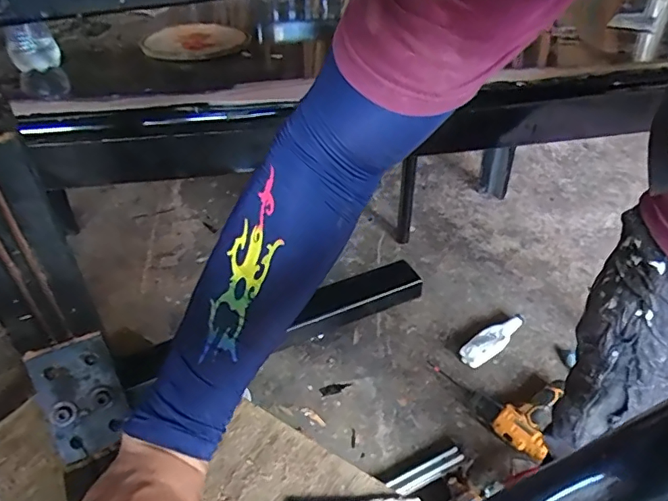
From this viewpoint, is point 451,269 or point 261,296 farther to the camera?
point 451,269

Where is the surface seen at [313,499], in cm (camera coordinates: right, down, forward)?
(-1.8, 22.2, 44.6)

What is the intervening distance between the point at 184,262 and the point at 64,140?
38.33 inches

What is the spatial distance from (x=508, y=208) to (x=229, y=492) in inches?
58.09

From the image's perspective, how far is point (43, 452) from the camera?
1.600 feet

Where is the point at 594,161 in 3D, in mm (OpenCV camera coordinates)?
(1018, -349, 1912)

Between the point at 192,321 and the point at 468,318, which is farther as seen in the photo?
the point at 468,318

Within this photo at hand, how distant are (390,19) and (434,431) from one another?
94.5 centimetres

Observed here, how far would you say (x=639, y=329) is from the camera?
0.478m

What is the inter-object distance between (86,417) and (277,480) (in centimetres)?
18.2

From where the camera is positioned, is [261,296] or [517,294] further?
[517,294]

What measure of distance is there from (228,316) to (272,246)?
0.056 meters

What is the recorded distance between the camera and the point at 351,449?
1.014 meters

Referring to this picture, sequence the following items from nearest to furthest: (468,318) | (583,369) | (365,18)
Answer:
1. (365,18)
2. (583,369)
3. (468,318)

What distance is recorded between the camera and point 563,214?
5.427ft

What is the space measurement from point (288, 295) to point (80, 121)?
1.154 ft

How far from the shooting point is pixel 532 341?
122.6cm

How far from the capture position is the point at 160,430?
327 mm

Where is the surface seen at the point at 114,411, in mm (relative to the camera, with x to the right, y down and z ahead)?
(-201, 148, 466)

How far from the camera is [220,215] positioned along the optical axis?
5.571 ft

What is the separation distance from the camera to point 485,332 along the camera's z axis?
1.208 meters

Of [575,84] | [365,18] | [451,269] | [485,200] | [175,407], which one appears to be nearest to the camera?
[365,18]

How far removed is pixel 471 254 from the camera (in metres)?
1.501
